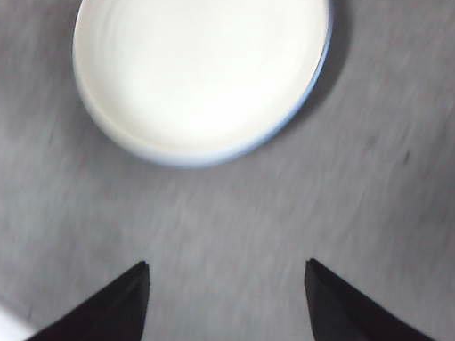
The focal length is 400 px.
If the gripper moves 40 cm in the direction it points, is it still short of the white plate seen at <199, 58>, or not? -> No
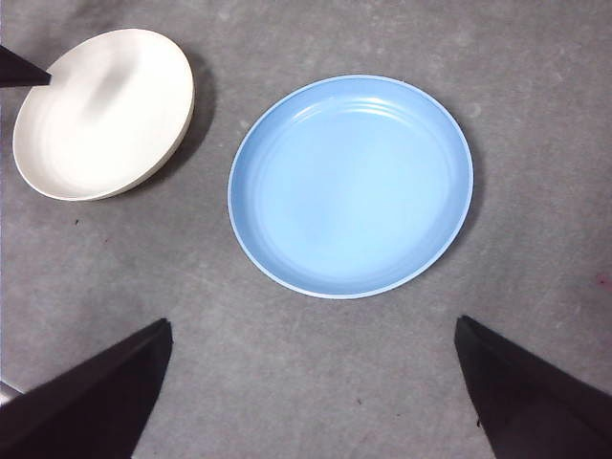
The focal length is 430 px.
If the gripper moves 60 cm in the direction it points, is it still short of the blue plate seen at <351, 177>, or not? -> No
